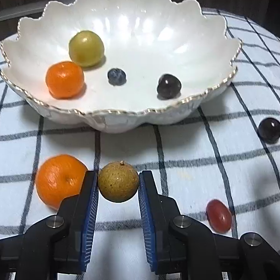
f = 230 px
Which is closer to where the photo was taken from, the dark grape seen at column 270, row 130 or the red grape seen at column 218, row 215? The red grape
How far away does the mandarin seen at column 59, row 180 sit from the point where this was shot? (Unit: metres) 0.170 metres
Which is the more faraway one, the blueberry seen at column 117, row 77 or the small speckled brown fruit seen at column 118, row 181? The blueberry
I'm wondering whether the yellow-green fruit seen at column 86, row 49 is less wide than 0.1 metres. Yes
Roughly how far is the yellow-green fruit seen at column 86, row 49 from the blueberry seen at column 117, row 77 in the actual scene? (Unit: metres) 0.055 metres
